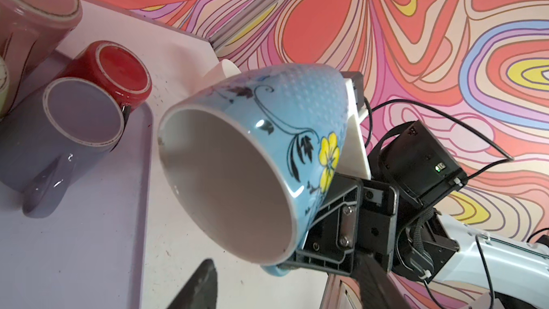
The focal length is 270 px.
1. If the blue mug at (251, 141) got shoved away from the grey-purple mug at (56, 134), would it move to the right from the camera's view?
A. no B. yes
B. yes
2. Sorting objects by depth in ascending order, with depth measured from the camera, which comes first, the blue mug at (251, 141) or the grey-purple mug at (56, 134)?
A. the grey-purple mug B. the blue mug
B. the blue mug
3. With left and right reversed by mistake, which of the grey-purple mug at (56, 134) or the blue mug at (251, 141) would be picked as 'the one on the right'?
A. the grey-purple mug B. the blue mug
A. the grey-purple mug
